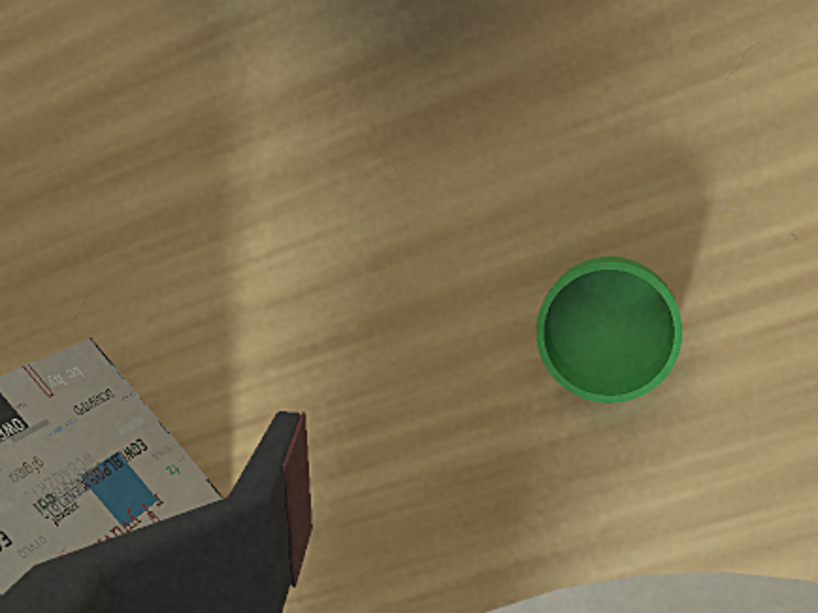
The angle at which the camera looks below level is 72 deg.
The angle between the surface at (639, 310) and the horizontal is 0 deg.
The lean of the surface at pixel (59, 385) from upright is 0 deg.
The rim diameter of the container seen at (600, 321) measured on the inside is 3cm.
